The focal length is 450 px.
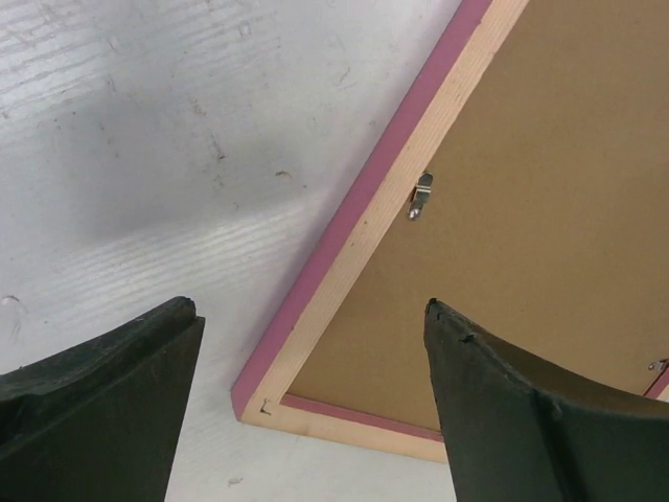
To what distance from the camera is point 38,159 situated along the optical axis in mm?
155

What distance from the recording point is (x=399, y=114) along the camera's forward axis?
0.198m

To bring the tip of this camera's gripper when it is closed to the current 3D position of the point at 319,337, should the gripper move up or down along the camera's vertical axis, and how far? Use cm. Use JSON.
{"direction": "down", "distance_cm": 2.2}

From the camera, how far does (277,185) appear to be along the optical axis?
192mm

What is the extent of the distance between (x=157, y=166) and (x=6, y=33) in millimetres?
60

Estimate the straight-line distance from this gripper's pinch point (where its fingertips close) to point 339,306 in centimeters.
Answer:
7.9

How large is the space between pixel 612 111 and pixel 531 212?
0.223 ft

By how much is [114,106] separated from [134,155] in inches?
0.71

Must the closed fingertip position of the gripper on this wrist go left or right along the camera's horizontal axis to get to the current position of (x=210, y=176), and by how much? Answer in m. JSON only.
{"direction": "left", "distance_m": 0.041}

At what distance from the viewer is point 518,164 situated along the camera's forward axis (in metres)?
0.234

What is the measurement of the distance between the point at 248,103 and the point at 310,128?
0.092 ft

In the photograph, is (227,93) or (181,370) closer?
(181,370)

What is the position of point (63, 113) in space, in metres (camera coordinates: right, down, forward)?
(-0.093, -0.047, 0.153)

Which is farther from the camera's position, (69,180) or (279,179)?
(279,179)

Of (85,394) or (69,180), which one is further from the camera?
(69,180)

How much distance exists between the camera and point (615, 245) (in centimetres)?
28.8

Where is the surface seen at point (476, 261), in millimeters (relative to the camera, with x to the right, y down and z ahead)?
(77, 6, 249)

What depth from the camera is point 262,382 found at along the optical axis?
20.9 cm

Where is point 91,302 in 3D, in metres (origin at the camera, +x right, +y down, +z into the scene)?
(-0.100, 0.021, 0.182)

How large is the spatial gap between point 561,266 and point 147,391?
0.827 feet

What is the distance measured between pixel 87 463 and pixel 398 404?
21.2cm

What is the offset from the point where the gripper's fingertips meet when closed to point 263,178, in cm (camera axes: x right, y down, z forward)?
(-2.1, -4.9, 4.0)

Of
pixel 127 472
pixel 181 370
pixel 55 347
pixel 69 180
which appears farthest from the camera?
pixel 55 347

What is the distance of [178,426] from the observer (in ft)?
0.414

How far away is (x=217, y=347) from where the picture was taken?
21.3cm

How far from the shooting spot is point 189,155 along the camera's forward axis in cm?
17.4

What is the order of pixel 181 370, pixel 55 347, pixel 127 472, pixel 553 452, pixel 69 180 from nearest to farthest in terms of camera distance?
pixel 553 452, pixel 127 472, pixel 181 370, pixel 69 180, pixel 55 347
